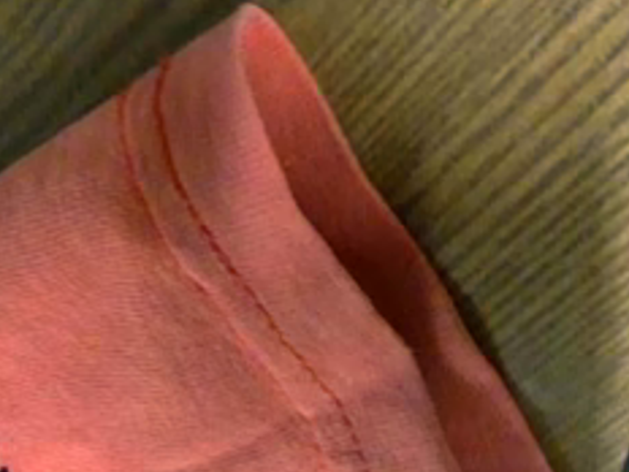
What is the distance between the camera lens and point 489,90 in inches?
4.10

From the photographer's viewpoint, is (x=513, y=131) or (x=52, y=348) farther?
(x=52, y=348)

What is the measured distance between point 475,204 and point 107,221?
0.154 feet

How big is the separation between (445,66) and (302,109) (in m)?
0.018

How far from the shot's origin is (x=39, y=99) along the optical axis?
0.128 m

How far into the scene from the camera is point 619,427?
0.112 metres

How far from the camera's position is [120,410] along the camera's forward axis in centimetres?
12.8

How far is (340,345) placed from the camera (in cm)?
11.1

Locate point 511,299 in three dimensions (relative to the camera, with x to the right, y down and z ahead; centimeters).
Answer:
(2.5, 0.8, 11.1)

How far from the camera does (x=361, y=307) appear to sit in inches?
4.30

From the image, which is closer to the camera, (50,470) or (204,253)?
(204,253)

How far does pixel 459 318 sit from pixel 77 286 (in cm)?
5.1

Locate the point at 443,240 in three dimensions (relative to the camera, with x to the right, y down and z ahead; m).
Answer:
(0.016, 0.000, 0.112)

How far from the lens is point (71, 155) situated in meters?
0.114

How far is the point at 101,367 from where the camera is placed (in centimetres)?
12.6

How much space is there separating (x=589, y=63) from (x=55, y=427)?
0.301 feet

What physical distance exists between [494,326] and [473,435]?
14mm

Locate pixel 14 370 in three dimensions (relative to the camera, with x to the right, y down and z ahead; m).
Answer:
(-0.044, 0.020, 0.132)

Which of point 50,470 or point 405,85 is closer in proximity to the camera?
point 405,85

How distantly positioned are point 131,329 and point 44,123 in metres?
0.034

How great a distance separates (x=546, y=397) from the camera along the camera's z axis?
114mm
